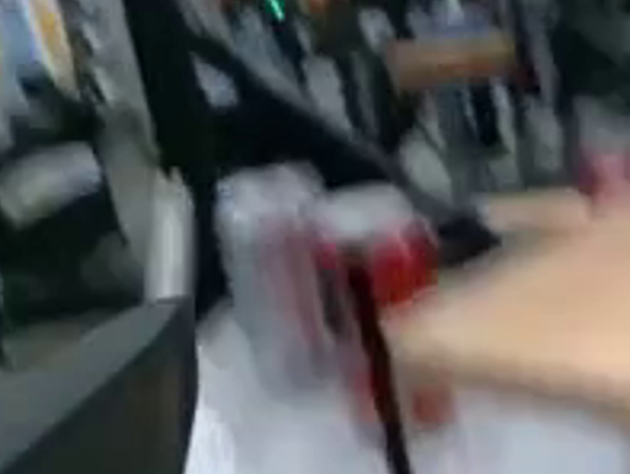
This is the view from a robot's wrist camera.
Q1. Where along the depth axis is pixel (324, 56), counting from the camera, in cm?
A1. 248.6 centimeters.

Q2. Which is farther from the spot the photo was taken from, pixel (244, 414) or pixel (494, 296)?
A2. Looks like pixel (244, 414).

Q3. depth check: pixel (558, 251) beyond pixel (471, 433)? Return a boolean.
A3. False

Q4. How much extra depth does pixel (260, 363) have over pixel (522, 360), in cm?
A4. 39.4 centimeters, approximately.

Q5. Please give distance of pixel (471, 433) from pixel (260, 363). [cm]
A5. Approximately 16.8 centimeters.

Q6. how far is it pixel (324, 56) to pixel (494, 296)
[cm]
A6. It comes to 220.3 centimeters.

